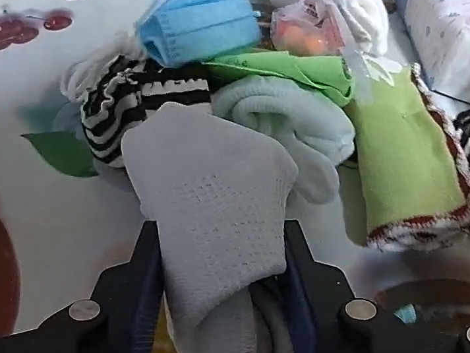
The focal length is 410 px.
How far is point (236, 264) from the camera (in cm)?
9.1
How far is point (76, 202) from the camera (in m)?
0.165
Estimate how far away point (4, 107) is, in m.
0.195
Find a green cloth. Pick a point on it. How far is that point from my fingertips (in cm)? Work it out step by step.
Where the fingertips would meet: at (217, 233), depth ≈ 13.1 cm
Green cloth: at (323, 74), depth ≈ 16.7 cm
Ahead = object depth - fingertip depth = 16.7 - 13.1 = 3.6 cm
Right of the fingertips ≈ 4.5 cm
Down from the fingertips ≈ -5.7 cm
Distance = √(ahead² + right² + down²) = √(3.6² + 4.5² + (-5.7)²) = 8.1 cm
